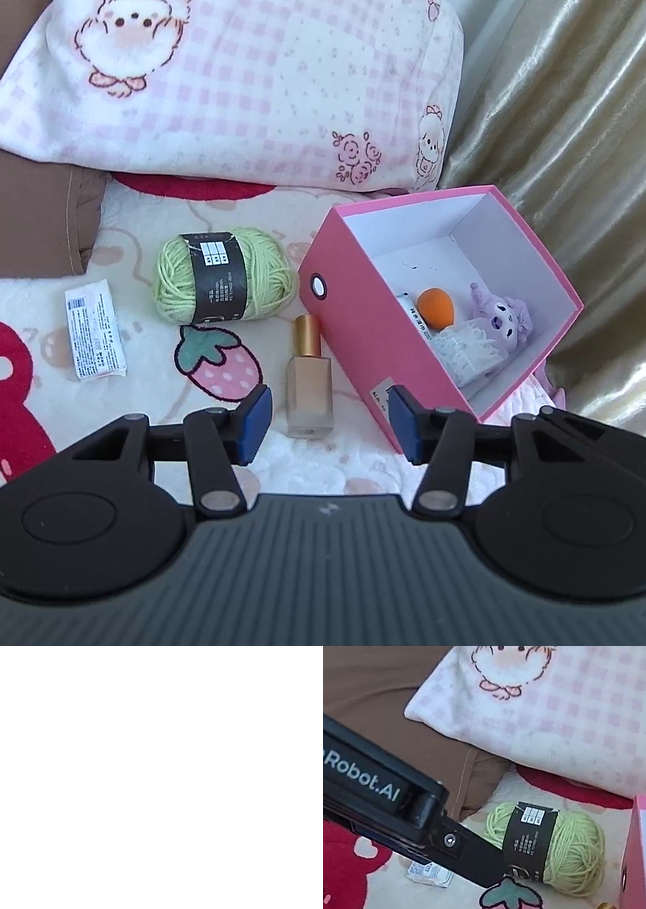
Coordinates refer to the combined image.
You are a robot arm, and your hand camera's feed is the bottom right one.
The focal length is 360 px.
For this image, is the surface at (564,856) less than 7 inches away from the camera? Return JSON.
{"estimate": false}
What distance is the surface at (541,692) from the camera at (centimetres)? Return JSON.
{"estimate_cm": 42.1}
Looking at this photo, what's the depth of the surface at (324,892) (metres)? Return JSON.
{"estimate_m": 0.369}
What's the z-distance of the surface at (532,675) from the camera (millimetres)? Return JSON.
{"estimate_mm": 422}
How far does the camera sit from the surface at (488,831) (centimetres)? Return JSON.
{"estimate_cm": 34.3}
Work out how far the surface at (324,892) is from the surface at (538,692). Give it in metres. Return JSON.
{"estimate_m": 0.333}
